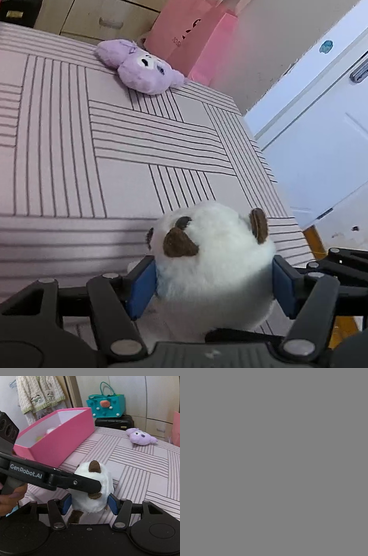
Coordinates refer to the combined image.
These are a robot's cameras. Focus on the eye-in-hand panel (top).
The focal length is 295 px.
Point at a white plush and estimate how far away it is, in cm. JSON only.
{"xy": [213, 264], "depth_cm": 13.1}
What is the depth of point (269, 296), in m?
0.134
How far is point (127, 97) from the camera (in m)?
0.315
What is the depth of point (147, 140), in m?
0.295
